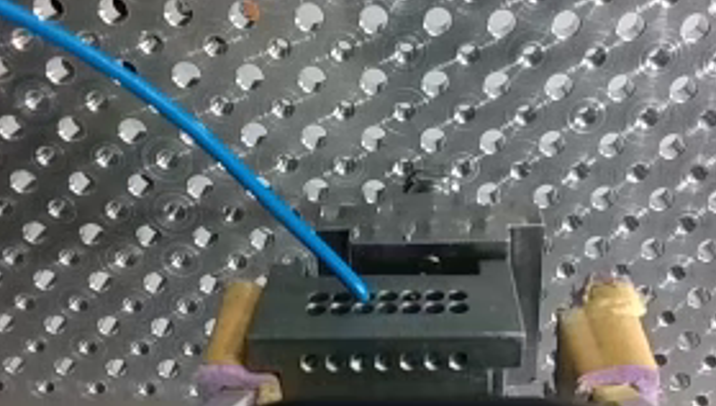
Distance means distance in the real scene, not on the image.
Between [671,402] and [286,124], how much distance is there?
19.1cm

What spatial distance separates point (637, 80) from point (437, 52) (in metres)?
0.067

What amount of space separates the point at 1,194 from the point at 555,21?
0.655 feet

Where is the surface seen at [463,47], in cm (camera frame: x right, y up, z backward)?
(3.4, 5.1, -24.9)

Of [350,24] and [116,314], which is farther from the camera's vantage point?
[116,314]

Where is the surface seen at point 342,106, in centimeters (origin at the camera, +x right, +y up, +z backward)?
(-0.5, 3.3, -26.2)

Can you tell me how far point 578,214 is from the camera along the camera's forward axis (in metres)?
0.272

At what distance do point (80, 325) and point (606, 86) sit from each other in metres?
0.215

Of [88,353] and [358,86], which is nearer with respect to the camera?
[358,86]

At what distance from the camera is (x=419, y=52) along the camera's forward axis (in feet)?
0.823

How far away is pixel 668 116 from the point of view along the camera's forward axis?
0.254 metres

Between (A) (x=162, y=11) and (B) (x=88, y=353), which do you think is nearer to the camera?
(A) (x=162, y=11)

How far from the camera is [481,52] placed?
0.249m

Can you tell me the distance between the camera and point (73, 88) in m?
0.264

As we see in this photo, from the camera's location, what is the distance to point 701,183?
0.263 m

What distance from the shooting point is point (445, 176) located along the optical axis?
27.0 cm

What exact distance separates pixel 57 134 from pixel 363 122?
0.104 metres

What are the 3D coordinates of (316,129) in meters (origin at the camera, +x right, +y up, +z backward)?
(-0.014, 0.025, -0.267)

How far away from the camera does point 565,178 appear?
266mm

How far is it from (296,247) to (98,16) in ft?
0.336

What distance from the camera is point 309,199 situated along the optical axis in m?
0.278
